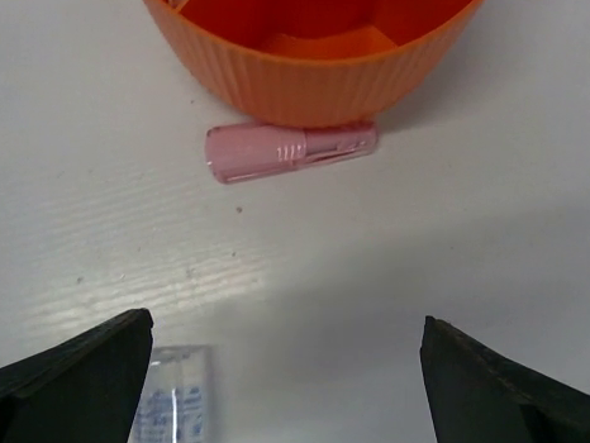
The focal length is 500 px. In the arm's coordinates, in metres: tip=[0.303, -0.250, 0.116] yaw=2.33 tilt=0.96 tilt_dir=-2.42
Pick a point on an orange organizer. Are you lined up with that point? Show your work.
Orange organizer: at (304, 44)
Where the gripper would land, going straight down: (279, 319)
Gap right in the image ≈ 0.010 m
Gap up in the image ≈ 0.128 m
Image right, in the arm's axes = (cos(yaw), sin(yaw)) = (cos(2.33), sin(2.33)) = (-0.688, 0.725)
Image up, in the arm's axes = (-sin(yaw), cos(yaw)) = (-0.725, -0.688)
Move = gap right × image right + gap up × image up = 0.010 × (-0.688, 0.725) + 0.128 × (-0.725, -0.688) = (-0.100, -0.081) m
Target = tip + move = (0.303, -0.250) + (-0.100, -0.081) = (0.203, -0.331) m
Distance to move = √((-0.100)² + (-0.081)²) = 0.129 m
Lined up (within 0.02 m)? 0.129 ≥ 0.02, so no
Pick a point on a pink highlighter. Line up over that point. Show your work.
Pink highlighter: at (244, 152)
Where the gripper would land, going straight down: (279, 319)
Gap right in the image ≈ -0.018 m
Gap up in the image ≈ 0.080 m
Image right, in the arm's axes = (cos(yaw), sin(yaw)) = (cos(2.33), sin(2.33)) = (-0.688, 0.725)
Image up, in the arm's axes = (-sin(yaw), cos(yaw)) = (-0.725, -0.688)
Move = gap right × image right + gap up × image up = -0.018 × (-0.688, 0.725) + 0.080 × (-0.725, -0.688) = (-0.046, -0.068) m
Target = tip + move = (0.303, -0.250) + (-0.046, -0.068) = (0.257, -0.318) m
Distance to move = √((-0.046)² + (-0.068)²) = 0.082 m
Already lined up (within 0.02 m)? 0.082 ≥ 0.02, so no
